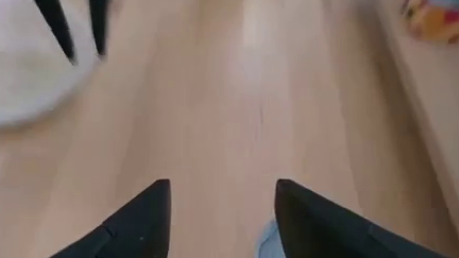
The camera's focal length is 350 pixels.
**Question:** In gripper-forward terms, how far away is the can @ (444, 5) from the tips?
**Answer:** Around 0.215 metres

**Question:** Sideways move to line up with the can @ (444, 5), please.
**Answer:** 0.201 metres to the right

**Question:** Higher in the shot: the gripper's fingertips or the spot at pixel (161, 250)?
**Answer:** The gripper's fingertips

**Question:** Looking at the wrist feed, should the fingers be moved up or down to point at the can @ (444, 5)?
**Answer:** Up

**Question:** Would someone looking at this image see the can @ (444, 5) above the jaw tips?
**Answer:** Yes

